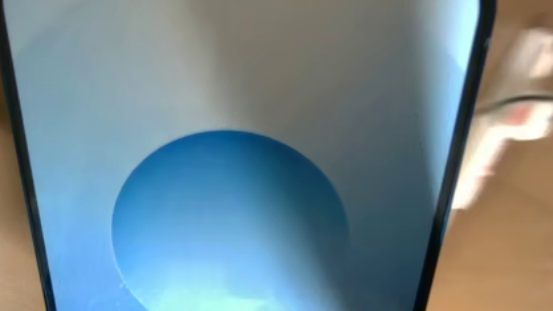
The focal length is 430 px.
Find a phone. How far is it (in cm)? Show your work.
Location: (242, 83)
Edges: (25, 187), (452, 187)
Apparent size = 452 − 25 = 427 px
Physical size ≈ 7.3 cm
Distance = focal length × physical size ÷ apparent size = 430 × 7.3 ÷ 427 = 7.4 cm
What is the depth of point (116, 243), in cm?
7.9
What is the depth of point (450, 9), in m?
0.062
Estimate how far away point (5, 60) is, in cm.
6.7
